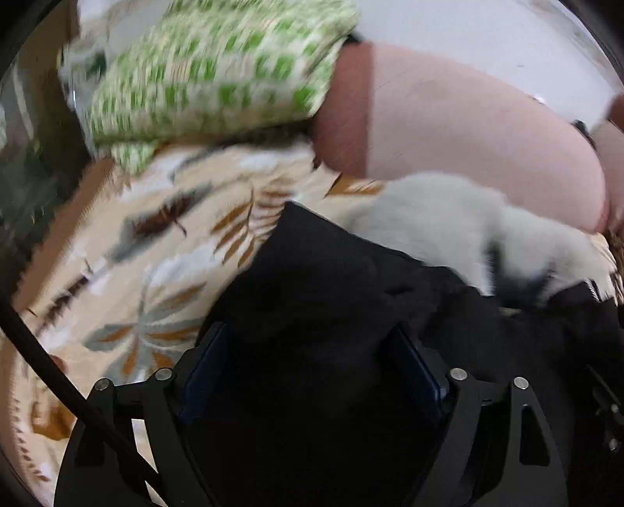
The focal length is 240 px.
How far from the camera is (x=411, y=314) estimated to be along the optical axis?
10.9cm

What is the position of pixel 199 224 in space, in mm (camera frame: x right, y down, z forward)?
(-130, -42, 258)

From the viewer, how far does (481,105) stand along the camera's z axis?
0.809 ft

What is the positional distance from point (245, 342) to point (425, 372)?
3.26 inches

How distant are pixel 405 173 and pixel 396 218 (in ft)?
0.678

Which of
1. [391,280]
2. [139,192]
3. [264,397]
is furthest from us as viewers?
[139,192]

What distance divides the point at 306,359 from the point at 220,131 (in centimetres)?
33.2

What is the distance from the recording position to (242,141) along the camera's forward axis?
34.5 cm

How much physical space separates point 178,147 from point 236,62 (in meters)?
0.203

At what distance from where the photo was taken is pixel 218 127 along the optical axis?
284 mm

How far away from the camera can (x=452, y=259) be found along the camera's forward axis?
0.152 meters

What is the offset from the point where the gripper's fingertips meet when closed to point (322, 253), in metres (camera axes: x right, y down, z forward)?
(0.007, -0.038, 0.001)

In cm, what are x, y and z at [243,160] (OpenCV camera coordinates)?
(-9.8, -14.5, 31.9)

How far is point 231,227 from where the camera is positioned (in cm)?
25.8

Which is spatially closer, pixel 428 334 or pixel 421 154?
pixel 428 334

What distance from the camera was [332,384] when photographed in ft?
0.299

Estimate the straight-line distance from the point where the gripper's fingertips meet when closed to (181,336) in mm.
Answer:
135

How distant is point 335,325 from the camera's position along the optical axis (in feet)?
0.350

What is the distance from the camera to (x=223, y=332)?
103mm

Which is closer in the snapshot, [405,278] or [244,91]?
[405,278]

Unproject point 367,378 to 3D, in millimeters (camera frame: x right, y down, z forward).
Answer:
(24, 51, 92)

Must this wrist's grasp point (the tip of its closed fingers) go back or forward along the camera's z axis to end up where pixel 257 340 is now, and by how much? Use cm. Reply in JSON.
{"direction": "back", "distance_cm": 2.0}

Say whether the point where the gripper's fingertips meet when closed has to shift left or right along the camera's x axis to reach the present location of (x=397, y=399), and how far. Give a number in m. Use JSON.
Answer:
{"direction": "right", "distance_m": 0.036}

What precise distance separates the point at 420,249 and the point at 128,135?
1.558ft

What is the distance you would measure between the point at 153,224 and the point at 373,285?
0.908ft

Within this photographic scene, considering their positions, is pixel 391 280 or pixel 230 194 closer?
pixel 391 280

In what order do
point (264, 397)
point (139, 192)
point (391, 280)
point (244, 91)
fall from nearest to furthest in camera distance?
1. point (264, 397)
2. point (391, 280)
3. point (244, 91)
4. point (139, 192)
